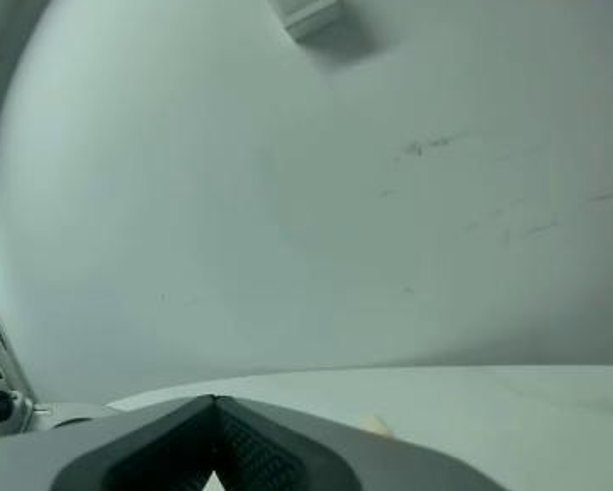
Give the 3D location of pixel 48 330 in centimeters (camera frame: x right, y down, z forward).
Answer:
(-125.0, 41.1, 80.2)

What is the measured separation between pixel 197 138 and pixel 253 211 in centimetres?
17.9

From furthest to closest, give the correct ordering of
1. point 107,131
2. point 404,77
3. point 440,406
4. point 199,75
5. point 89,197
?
point 89,197 > point 107,131 > point 199,75 > point 404,77 > point 440,406

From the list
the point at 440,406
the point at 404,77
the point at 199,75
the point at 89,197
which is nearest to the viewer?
the point at 440,406

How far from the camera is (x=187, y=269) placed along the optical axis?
496 mm

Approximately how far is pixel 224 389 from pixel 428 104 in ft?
1.948

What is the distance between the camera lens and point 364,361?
43.3 cm

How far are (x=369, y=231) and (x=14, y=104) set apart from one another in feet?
4.867

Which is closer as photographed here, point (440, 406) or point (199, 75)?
point (440, 406)

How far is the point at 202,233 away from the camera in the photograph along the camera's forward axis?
471 mm

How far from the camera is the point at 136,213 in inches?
19.93

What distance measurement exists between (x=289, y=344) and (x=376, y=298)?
0.587ft

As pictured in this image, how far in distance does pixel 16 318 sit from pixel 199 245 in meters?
1.882

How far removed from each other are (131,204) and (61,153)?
0.395 m

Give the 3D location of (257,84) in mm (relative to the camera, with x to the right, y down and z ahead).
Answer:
(-66, -269, 395)

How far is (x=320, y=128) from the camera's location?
389 millimetres

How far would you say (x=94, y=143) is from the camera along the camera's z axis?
1.652 ft

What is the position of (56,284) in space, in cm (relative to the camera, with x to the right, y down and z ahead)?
(-95.7, 13.5, 68.3)

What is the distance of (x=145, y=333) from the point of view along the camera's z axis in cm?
57.2

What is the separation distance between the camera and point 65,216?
59.1 centimetres

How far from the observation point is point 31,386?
4.057ft

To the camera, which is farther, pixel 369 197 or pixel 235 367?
pixel 235 367
